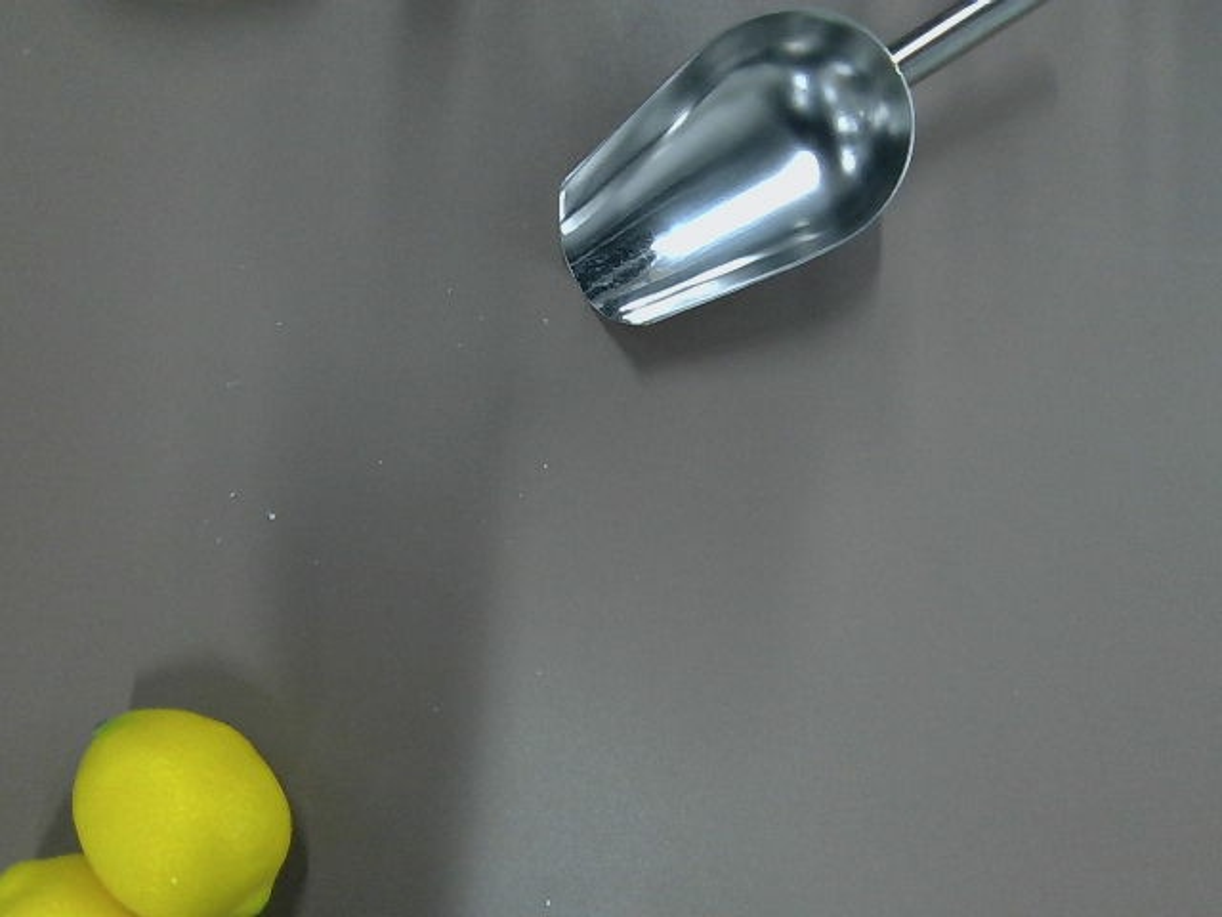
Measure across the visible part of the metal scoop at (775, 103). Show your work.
Real size: about 9.5 cm
Edge pixels: (719, 37), (873, 220)
Size in pixels = sqrt((873 - 719)^2 + (220 - 37)^2) = 239 px
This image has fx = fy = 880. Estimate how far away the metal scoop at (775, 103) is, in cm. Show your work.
Depth = focal length * real size / size in pixels = 880 * 9.5 / 239 = 35.0 cm
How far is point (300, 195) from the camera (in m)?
0.382
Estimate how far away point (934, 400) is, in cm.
37.2
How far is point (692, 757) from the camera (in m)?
0.364
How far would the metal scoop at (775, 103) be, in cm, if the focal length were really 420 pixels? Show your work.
Depth = focal length * real size / size in pixels = 420 * 9.5 / 239 = 16.7 cm
